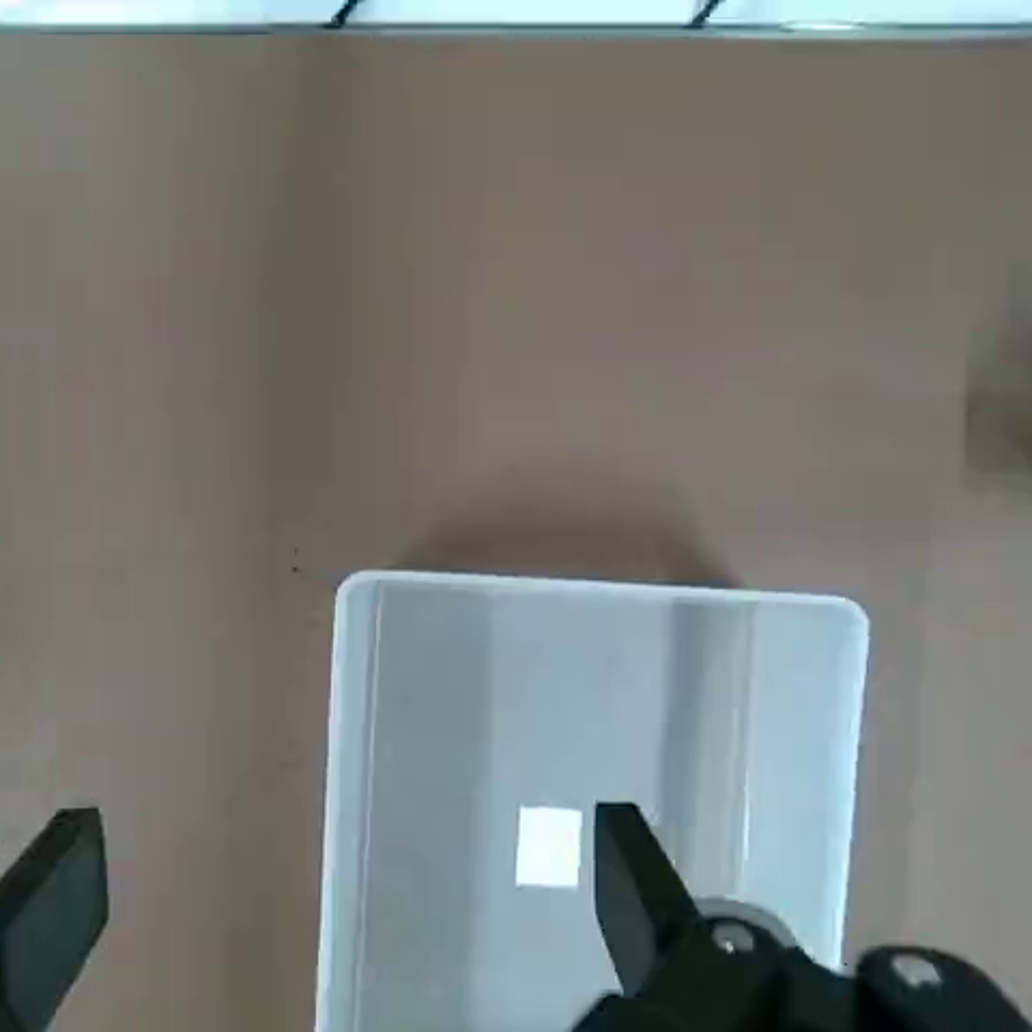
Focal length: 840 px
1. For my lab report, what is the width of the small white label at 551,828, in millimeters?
36 millimeters
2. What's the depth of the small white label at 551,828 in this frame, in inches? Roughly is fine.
19 inches.
